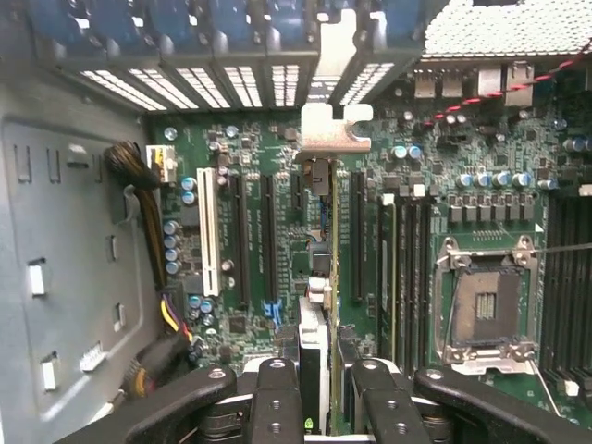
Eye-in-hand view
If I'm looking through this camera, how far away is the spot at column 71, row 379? approximately 156 millimeters
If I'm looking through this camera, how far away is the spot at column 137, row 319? approximately 227 millimeters
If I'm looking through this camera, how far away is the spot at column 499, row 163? approximately 255 millimeters
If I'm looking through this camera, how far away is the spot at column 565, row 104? approximately 252 millimeters
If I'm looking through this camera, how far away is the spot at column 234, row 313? approximately 263 millimeters
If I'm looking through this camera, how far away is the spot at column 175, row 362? approximately 230 millimeters
